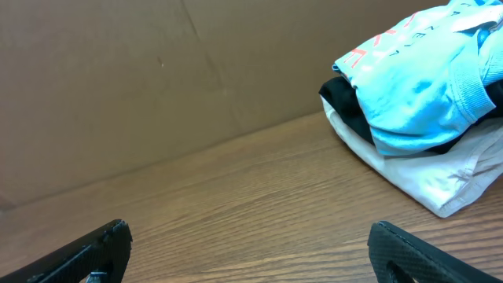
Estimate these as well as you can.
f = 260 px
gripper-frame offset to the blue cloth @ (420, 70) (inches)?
Roughly 6.9 inches to the right, 1.1 inches up and 7.8 inches forward.
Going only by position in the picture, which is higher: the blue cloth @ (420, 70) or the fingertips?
In the picture, the blue cloth @ (420, 70) appears higher than the fingertips.
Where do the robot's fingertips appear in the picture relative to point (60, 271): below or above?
In the picture, the robot's fingertips are above point (60, 271).
